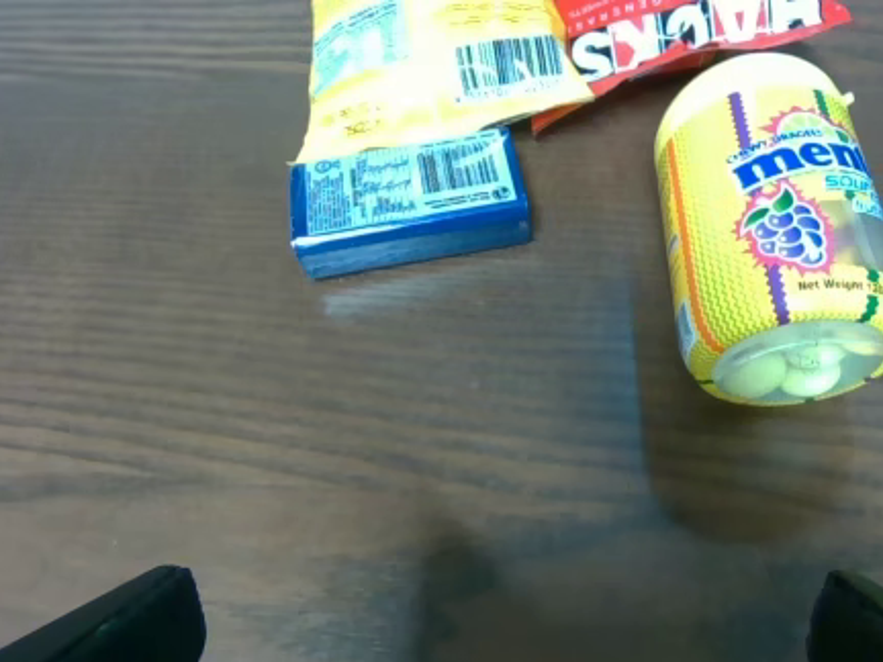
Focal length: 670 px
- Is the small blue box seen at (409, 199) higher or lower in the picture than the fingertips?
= higher
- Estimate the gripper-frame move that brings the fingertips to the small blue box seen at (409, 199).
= 2.9cm left; 2.7cm up; 14.6cm forward
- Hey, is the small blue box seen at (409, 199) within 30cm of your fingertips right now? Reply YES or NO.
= YES
